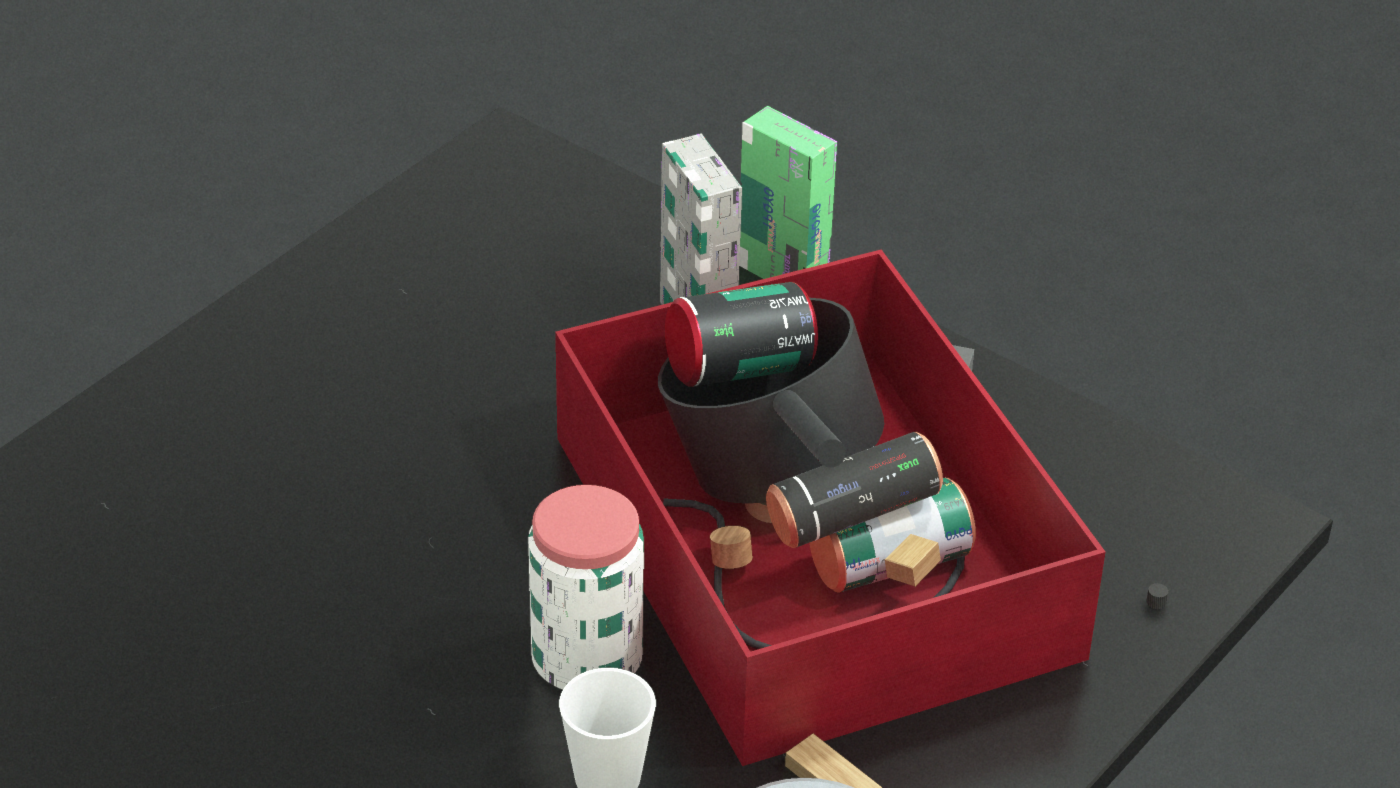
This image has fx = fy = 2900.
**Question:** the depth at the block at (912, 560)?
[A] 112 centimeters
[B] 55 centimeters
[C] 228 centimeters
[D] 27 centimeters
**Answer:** C

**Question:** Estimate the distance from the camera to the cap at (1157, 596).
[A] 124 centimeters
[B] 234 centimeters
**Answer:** B

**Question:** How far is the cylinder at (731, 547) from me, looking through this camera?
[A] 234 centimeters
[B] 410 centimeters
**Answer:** A

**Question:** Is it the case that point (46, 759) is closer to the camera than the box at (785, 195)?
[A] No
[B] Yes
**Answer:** B

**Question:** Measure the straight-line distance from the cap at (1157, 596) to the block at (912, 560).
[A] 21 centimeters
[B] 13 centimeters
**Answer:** A

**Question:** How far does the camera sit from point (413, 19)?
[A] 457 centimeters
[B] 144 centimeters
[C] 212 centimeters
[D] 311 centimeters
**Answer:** A

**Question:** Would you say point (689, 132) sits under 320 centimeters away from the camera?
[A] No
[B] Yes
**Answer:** A

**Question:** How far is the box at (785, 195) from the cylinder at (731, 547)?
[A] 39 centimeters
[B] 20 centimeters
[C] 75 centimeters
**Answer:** A

